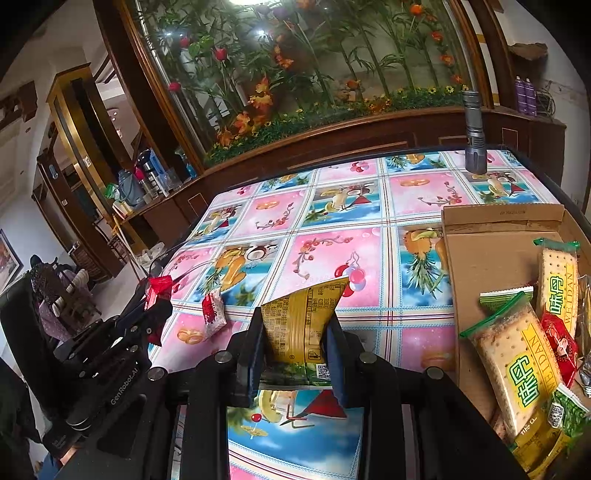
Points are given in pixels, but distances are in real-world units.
Euclidean distance the spot at pixel (239, 160) to the spot at pixel (119, 320): 1235mm
real distance the spot at pixel (407, 163) to the spot at pixel (183, 262): 500mm
front-most of the spot at pixel (265, 134), the spot at pixel (183, 262): the spot at pixel (183, 262)
deeper of the spot at pixel (169, 100) and the spot at pixel (407, 163): the spot at pixel (169, 100)
the spot at pixel (214, 201) minus the spot at pixel (119, 320) depth: 439mm
Euclidean distance the spot at pixel (169, 100) to the spot at pixel (265, 134): 700mm
